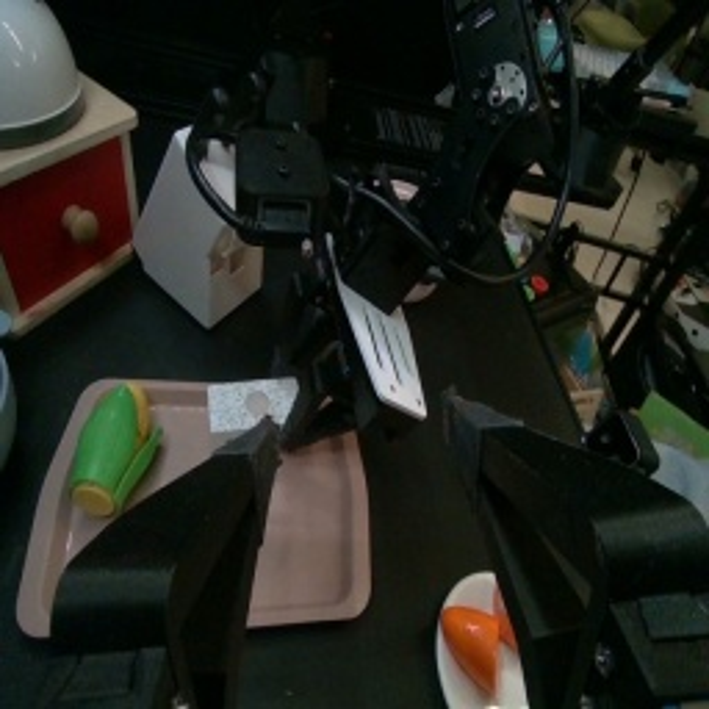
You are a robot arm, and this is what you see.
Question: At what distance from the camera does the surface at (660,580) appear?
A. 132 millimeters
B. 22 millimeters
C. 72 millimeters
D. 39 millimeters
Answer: C. 72 millimeters

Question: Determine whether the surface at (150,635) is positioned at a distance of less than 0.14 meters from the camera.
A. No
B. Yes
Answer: B. Yes

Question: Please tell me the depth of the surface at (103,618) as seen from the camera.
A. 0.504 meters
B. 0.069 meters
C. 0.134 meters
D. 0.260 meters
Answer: B. 0.069 meters

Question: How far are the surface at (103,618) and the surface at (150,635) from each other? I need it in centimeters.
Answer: 0.8 centimeters.

